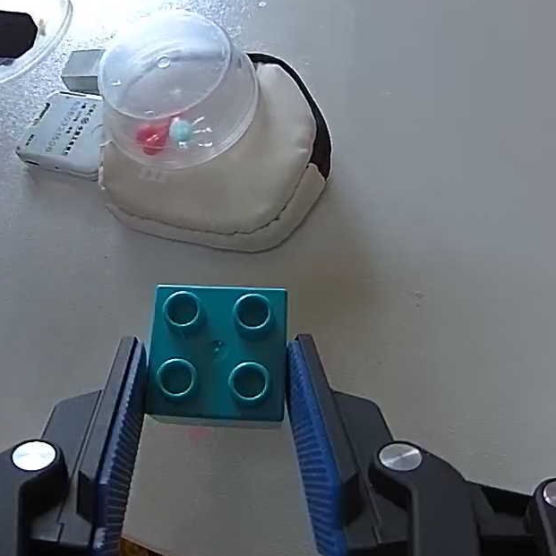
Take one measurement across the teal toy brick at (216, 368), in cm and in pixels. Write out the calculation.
Physical size ≈ 3.2 cm
Edge pixels: (215, 425), (219, 286)
Size in pixels = √((219 - 215)² + (425 - 286)²) = 139 px
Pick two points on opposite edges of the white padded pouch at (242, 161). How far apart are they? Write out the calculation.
Physical size ≈ 7.9 cm
Edge pixels: (131, 227), (320, 116)
Size in pixels = √((320 - 131)² + (227 - 116)²) = 219 px
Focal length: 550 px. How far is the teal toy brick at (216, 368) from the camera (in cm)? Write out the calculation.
Distance from the camera = focal length · physical size / size in pixels = 550 · 3.2 / 139 = 12.7 cm
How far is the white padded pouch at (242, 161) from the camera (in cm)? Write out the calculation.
Distance from the camera = focal length · physical size / size in pixels = 550 · 7.9 / 219 = 19.8 cm
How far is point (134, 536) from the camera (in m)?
0.151
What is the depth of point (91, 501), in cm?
7.3
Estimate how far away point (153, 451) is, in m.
0.164
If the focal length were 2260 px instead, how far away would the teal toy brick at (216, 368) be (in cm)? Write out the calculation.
Distance from the camera = focal length · physical size / size in pixels = 2260 · 3.2 / 139 = 52.0 cm
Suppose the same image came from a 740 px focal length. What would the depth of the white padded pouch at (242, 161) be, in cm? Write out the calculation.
Distance from the camera = focal length · physical size / size in pixels = 740 · 7.9 / 219 = 26.7 cm
